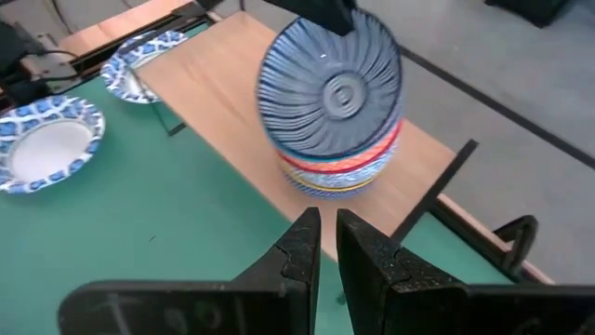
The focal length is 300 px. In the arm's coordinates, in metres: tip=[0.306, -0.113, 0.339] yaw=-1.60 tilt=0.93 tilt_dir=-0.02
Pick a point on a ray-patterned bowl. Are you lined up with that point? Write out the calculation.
Ray-patterned bowl: pixel (330, 93)
Where the gripper would land if lowered vertically: (312, 324)
Error right in the picture ≈ 0.015 m
Error up in the picture ≈ 0.166 m
Picture right, in the arm's axes = (cos(yaw), sin(yaw)) = (cos(-1.60), sin(-1.60)) = (-0.029, -1.000)
Picture up, in the arm's axes = (-sin(yaw), cos(yaw)) = (1.000, -0.029)
Move = error right · picture right + error up · picture up = 0.015 · (-0.029, -1.000) + 0.166 · (1.000, -0.029) = (0.166, -0.020) m
Target = tip + move = (0.306, -0.113) + (0.166, -0.020) = (0.472, -0.133) m
Length of the move = √(0.166² + (-0.020)²) = 0.167 m
Lined up (within 0.02 m)? 0.167 ≥ 0.02, so no
